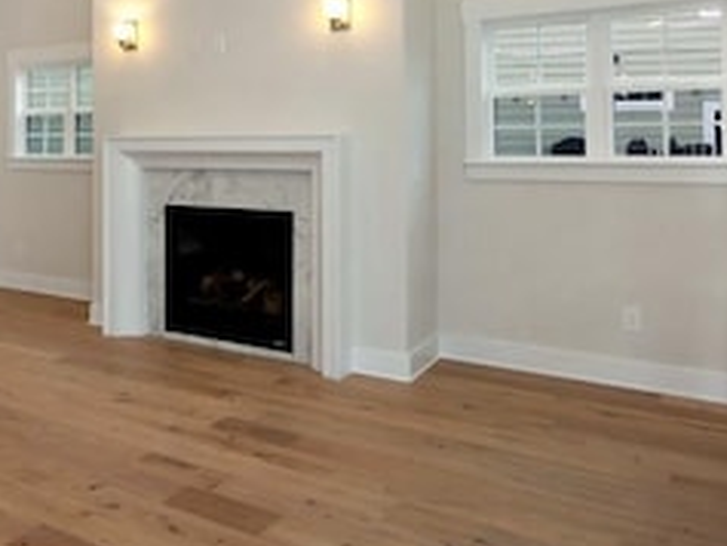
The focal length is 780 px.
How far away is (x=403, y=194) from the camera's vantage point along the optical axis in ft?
15.0

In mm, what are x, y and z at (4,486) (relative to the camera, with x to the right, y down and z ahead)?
(-1368, 829, 2905)

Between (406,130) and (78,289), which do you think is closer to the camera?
(406,130)

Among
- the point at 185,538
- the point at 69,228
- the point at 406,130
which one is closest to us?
the point at 185,538

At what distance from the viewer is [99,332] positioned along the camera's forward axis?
525cm

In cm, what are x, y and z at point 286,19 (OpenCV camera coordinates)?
(-45, -152, 462)

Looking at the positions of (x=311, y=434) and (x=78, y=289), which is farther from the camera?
(x=78, y=289)

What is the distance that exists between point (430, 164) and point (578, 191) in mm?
775

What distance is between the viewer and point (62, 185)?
20.8 feet

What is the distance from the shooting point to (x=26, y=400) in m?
3.84

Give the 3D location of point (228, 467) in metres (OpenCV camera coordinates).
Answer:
(-0.58, 0.78, 3.32)

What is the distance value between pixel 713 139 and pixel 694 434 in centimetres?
148

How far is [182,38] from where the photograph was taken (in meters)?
4.85

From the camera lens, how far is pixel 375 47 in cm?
448

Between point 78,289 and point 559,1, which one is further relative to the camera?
point 78,289

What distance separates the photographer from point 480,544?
296 cm

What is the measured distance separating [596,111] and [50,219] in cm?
422

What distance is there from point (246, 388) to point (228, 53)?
2027 millimetres

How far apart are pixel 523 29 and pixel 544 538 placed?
2914 millimetres

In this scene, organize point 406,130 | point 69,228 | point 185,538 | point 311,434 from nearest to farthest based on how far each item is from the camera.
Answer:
point 185,538, point 311,434, point 406,130, point 69,228

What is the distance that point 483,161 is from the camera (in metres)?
5.00

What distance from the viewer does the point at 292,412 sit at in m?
4.05

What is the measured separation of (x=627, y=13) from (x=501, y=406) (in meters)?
2.19
